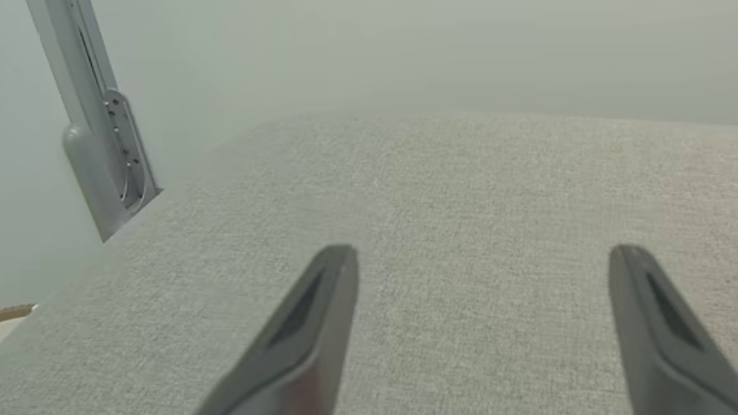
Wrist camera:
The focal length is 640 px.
camera-nearest of the spot at column 154, row 308 and the spot at column 636, row 271 - The spot at column 636, row 271.
depth reading for the spot at column 524, row 144 - 0.435m.
which farther the spot at column 411, row 228 or the spot at column 154, row 411 - The spot at column 411, row 228.
depth reading for the spot at column 564, row 234 - 0.330m.
the spot at column 511, row 179 depth estimate - 0.388m.
estimated 3D distance, the spot at column 411, row 228 to the spot at column 154, row 308 - 0.138m.
